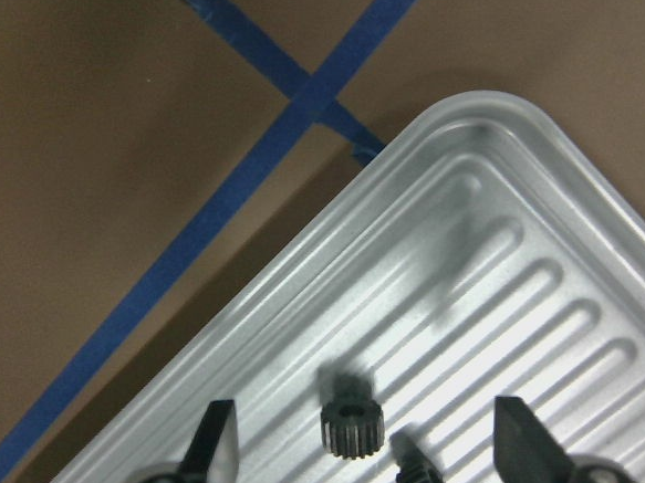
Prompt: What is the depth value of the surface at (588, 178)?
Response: 157 millimeters.

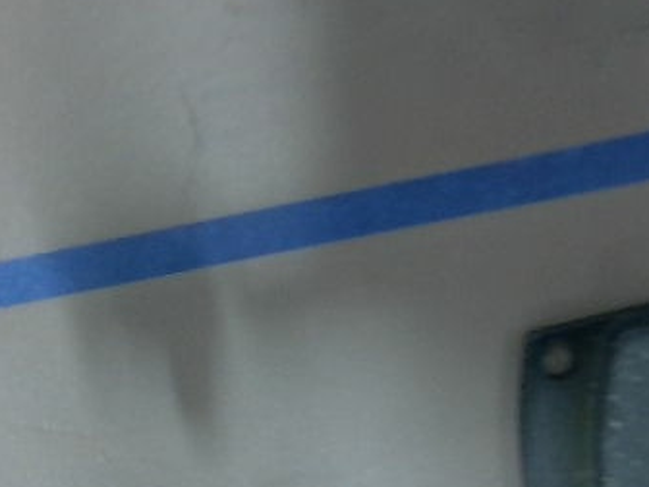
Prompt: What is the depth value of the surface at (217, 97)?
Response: 182 millimeters.

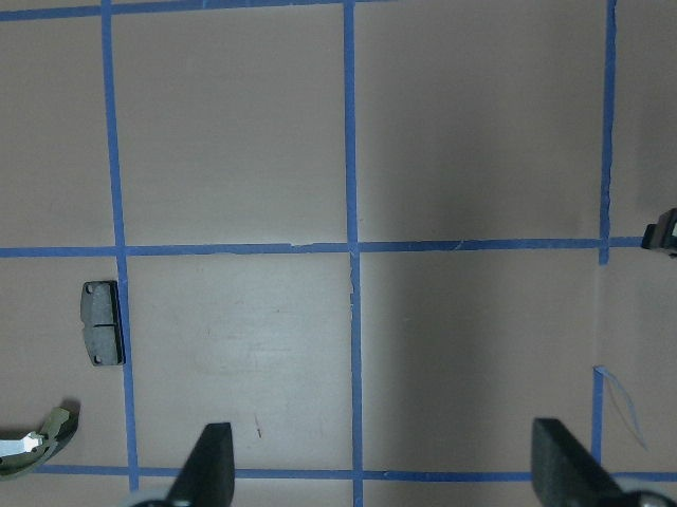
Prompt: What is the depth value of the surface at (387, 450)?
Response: 506 millimeters.

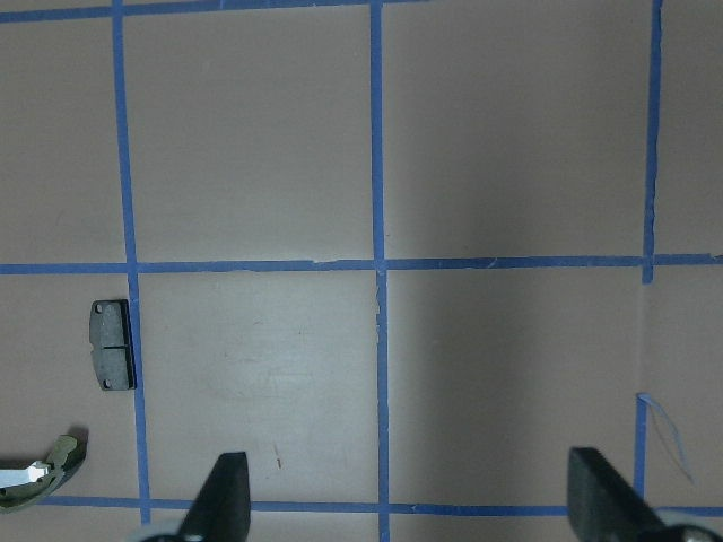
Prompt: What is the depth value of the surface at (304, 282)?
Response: 496 millimeters.

